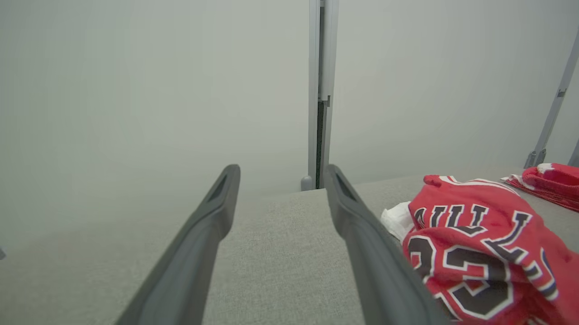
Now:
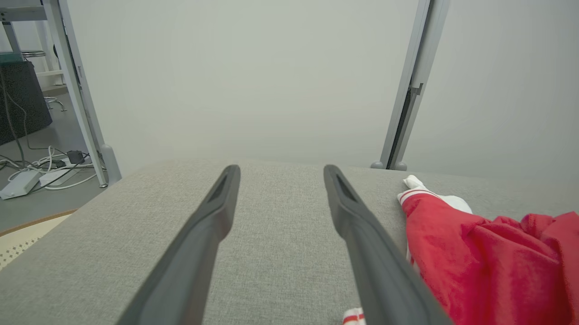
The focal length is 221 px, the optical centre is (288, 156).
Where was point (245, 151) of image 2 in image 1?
[160, 195]
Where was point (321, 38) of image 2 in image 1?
[219, 63]
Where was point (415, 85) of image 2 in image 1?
[323, 97]
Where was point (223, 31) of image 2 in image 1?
[101, 66]
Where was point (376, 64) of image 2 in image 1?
[281, 83]
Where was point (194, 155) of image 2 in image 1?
[96, 212]
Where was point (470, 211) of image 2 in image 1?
hidden
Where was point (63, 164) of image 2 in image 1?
out of view
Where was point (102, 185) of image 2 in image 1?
out of view
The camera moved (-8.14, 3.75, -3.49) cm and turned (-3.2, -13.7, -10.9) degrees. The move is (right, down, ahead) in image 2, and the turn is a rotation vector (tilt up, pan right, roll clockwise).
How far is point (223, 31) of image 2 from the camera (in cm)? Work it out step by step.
In image 1: (101, 66)
Lens distortion: too large to triangulate
Depth ≈ 61.6 cm
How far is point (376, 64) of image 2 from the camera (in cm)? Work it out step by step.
In image 1: (281, 83)
Lens distortion: small
With the camera's turn undone = (281, 83) rotated by (3.2, 13.7, 10.9) degrees = (351, 72)
Disparity in x = 351 − 376 = -25 px
Pixels from centre = 351 − 288 = 63 px
Depth = (focal length × move right − pixels from centre × move ahead) / disparity = (221 × (-8.14) − 63 × (-3.49)) / (-25) = (-1798.94 − (-219.87)) / (-25) = -1579.07 / (-25) = 63.2 cm
